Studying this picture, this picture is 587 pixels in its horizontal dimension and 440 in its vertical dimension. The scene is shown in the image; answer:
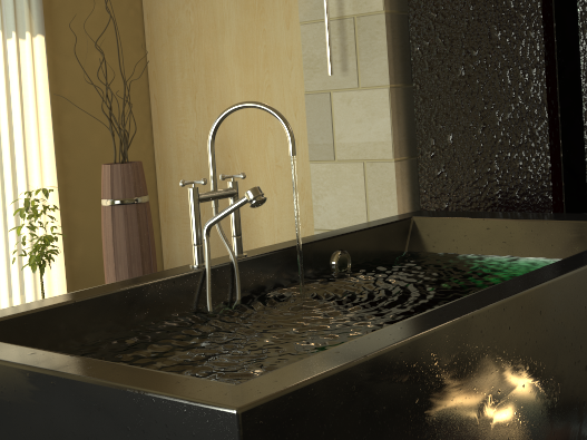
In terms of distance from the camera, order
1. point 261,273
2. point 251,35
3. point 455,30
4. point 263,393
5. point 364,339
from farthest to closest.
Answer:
point 251,35, point 455,30, point 261,273, point 364,339, point 263,393

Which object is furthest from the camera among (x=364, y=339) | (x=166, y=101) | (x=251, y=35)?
(x=166, y=101)

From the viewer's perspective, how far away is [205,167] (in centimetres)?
532

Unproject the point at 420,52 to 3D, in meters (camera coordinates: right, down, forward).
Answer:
(0.52, -0.68, 3.99)

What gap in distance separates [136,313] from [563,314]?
108 cm

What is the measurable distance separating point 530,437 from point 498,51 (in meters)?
1.94

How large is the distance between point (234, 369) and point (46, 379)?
47 centimetres

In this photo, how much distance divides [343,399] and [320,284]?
1.34 m

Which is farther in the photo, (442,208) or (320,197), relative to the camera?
(320,197)

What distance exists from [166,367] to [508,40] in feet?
7.03

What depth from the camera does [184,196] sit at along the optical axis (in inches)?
215

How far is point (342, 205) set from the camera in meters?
4.34

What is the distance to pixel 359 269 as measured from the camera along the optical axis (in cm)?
325

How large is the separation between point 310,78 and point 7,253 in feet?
5.67

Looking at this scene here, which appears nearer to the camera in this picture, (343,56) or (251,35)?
(343,56)

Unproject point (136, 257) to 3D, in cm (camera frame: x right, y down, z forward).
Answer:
(-71, 17, 445)

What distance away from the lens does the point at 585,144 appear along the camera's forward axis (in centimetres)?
360

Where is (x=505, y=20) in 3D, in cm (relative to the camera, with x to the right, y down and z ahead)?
(81, -76, 373)

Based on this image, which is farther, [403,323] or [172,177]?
[172,177]

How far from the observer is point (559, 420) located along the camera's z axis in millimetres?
2315

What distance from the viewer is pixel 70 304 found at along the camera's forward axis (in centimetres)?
244

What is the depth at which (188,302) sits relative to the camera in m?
2.75

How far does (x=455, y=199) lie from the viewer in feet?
13.1
